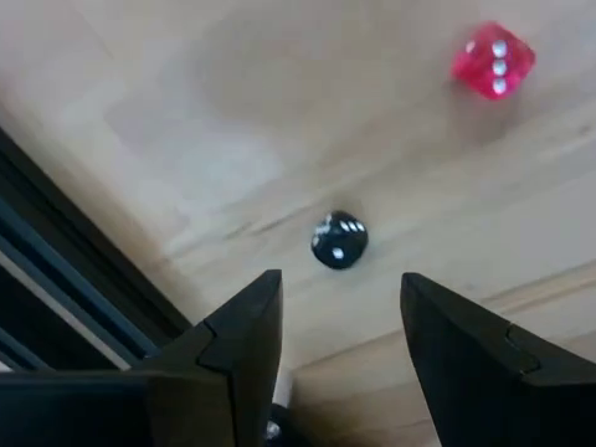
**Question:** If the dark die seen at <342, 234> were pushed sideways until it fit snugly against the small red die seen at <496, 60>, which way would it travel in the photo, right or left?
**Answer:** right

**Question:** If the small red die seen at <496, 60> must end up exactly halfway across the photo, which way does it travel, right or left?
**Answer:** left

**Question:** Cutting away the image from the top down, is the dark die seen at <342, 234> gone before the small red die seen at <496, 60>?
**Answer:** no

